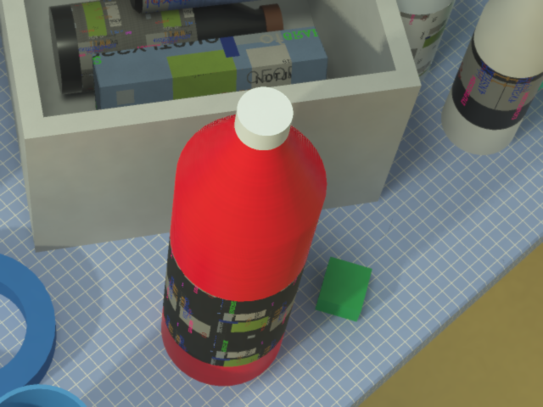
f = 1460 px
[request] If you measured from the camera, would the block at [344, 289] or the bottle at [239, 239] be closer?
[reply] bottle
[request] Estimate how far from the lens point [327, 73] is. (Unit: millimetres)
[reply] 1153
[request] Check whether the distance from the camera to point [125, 32] is below 2000 millimeters.
[reply] yes
[request] Is point [538, 64] less than 460 millimeters away from where the picture was taken?
[reply] no
[request] How far is point [2, 262] from where the picture was taken in millimetres?
[reply] 1033
[request] What is the distance between the camera and point [53, 143] in millimetres?
[reply] 927
[request] Work out how far point [361, 6] is from the camera's viewpoint. (Unit: millimetres)
[reply] 1028
[request] Depth reading at point [171, 156] in millimetres?
[reply] 977
